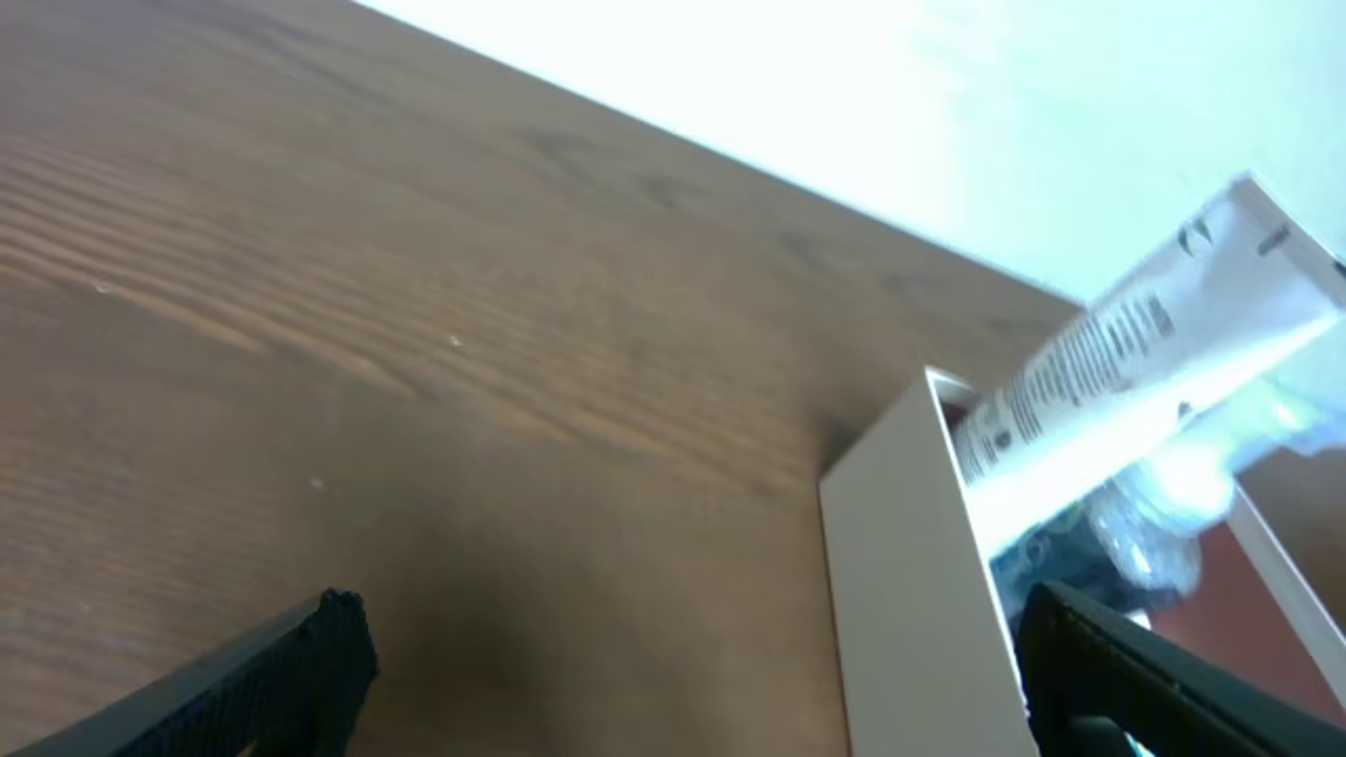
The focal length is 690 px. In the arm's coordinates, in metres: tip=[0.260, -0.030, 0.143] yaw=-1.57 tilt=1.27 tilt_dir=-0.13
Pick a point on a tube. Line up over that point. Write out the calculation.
Tube: pixel (1231, 297)
Where the gripper would land: below the image
Error right in the image ~ 0.162 m
Error up in the image ~ 0.116 m
Image right, in the arm's axes = (cos(yaw), sin(yaw)) = (cos(-1.57), sin(-1.57)) = (0.001, -1.000)
Image up, in the arm's axes = (-sin(yaw), cos(yaw)) = (1.000, 0.001)
Move = error right * image right + error up * image up = 0.162 * (0.001, -1.000) + 0.116 * (1.000, 0.001) = (0.116, -0.162) m
Target = tip + move = (0.260, -0.030) + (0.116, -0.162) = (0.376, -0.192) m
Length of the move = sqrt(0.116**2 + (-0.162)**2) = 0.199 m
Already lined up (within 0.02 m)? 0.199 >= 0.02, so no
